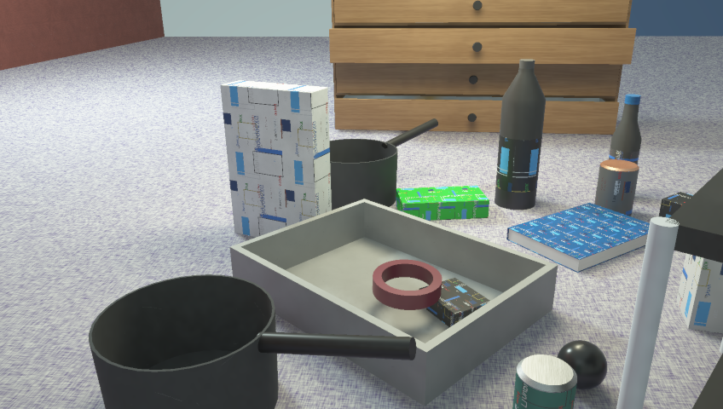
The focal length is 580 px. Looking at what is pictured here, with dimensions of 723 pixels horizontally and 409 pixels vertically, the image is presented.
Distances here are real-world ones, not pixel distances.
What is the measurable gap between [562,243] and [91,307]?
790 mm

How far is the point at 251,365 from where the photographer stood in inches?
24.15

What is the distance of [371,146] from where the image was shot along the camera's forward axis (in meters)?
1.379

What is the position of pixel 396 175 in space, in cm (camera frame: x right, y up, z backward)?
(7.6, 6.5, -128.7)

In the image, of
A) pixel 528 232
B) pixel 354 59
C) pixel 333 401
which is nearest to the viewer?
pixel 333 401

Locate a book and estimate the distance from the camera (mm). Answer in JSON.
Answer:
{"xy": [581, 236], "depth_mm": 1064}

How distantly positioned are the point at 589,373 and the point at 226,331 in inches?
17.88

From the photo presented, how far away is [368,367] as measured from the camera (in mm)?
741

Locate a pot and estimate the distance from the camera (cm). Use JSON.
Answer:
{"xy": [367, 175], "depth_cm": 121.5}

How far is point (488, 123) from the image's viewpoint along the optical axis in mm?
1854

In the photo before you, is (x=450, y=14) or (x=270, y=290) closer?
(x=270, y=290)

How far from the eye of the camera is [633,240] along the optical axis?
1057 millimetres

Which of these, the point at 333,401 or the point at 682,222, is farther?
the point at 333,401

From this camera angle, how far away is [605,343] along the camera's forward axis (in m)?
0.794

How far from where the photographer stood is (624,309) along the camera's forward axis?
87.5 centimetres

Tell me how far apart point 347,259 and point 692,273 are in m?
0.537

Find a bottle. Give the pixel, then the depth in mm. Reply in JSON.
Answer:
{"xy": [520, 141], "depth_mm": 1203}

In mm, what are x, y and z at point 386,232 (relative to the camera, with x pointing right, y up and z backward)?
(47, -51, -1079)

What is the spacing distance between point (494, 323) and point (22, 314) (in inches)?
27.39

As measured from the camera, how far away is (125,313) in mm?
704
